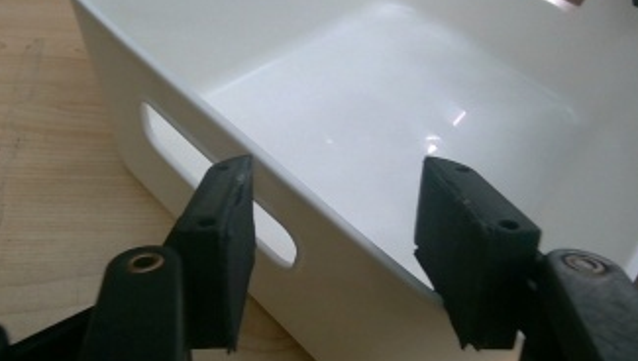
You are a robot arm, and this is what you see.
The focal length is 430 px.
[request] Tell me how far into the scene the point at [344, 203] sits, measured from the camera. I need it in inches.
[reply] That's 8.6 inches.
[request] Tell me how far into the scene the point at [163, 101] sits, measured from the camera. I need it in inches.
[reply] That's 4.8 inches.
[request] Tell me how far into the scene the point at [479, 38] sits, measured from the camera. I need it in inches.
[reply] That's 12.7 inches.
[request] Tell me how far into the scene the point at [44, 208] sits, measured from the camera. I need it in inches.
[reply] That's 7.1 inches.
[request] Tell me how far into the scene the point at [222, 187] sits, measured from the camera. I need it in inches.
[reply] That's 3.4 inches.
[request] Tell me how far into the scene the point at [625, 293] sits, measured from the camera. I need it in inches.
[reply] That's 2.5 inches.
